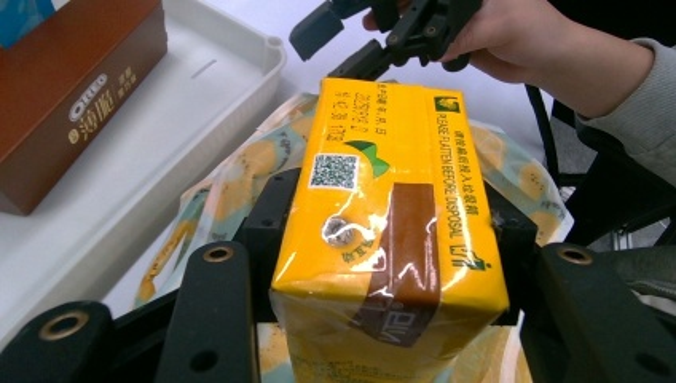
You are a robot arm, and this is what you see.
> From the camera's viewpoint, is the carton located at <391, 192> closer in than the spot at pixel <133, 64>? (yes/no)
yes
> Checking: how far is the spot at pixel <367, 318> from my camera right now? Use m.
0.071 m
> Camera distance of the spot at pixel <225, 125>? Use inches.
10.5 in
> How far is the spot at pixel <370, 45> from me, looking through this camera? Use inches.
8.2 in
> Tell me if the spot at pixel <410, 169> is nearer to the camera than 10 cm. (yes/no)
yes
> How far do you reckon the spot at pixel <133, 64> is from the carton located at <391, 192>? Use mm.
279 mm
